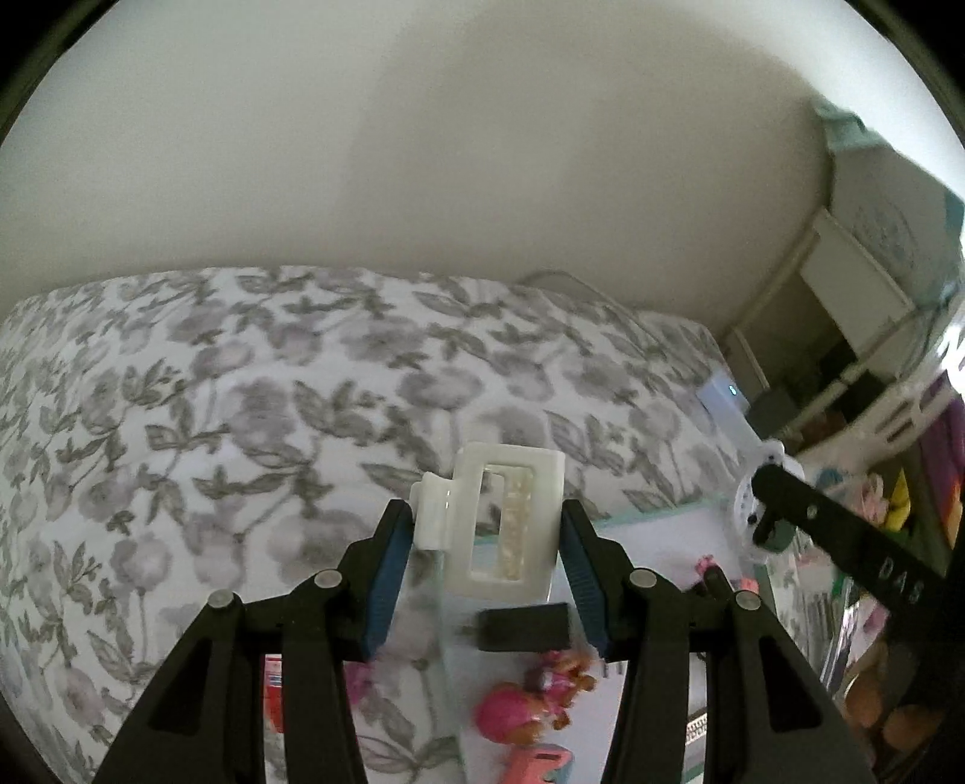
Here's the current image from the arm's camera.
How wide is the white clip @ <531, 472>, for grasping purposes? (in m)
0.045 m.
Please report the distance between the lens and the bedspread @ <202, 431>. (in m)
0.241 m.
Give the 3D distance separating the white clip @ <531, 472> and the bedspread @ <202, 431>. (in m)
0.271 m.
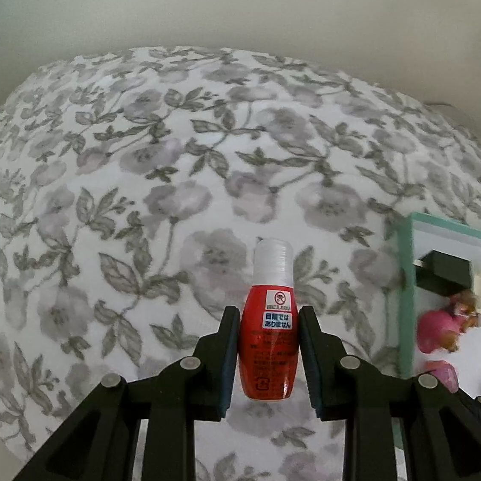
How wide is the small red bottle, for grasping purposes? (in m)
0.024 m.
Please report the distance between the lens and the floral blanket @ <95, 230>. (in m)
0.228 m.
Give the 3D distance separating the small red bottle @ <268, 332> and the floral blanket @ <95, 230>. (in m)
0.220 m.
